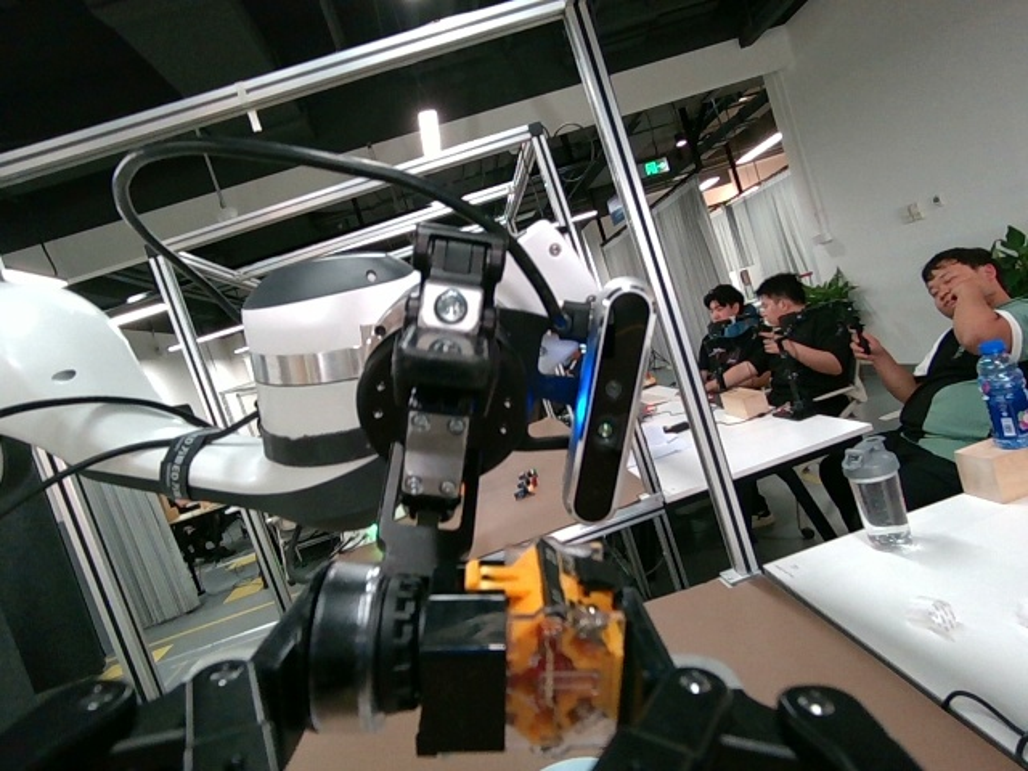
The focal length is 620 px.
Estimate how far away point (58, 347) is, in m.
0.437
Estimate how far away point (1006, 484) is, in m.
1.205
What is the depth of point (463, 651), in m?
0.122
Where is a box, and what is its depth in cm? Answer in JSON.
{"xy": [993, 473], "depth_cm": 121.4}
